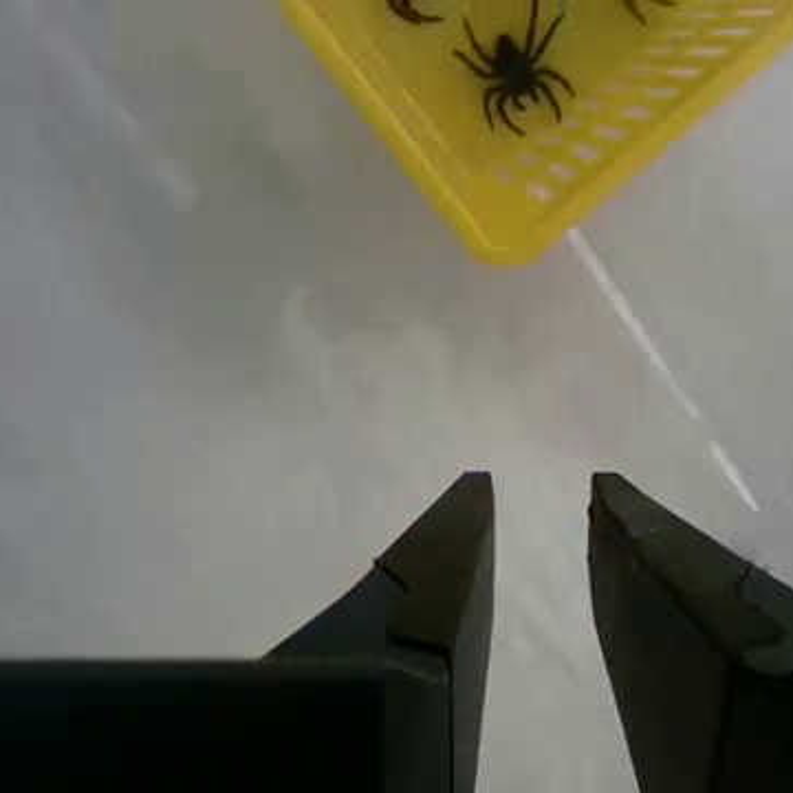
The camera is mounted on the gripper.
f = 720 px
Aiming the tool tip at the yellow basket at <514, 186> without moving forward requires 0.4 centimeters left and 4.2 centimeters up.
The end effector points straight at the black spider at <507, 67> after shifting 0.6 centimeters left and 7.0 centimeters up.
The black spider at <507, 67> lies at roughly 18.7 centimeters from the camera.
The fingertips would come level with the yellow basket at <514, 186> after a forward move of 8.7 centimeters.
